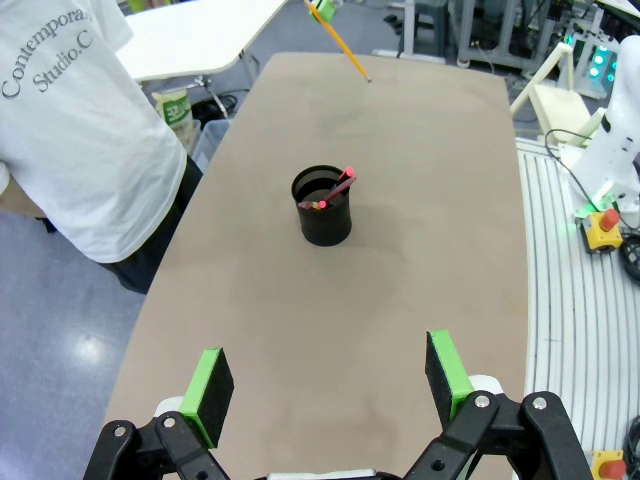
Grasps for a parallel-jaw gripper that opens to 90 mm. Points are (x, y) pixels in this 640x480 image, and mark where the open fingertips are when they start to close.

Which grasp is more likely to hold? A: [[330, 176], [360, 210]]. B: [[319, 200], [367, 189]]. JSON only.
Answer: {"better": "A", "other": "slips"}

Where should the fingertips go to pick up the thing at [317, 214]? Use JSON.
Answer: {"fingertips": [[333, 183], [351, 209]]}

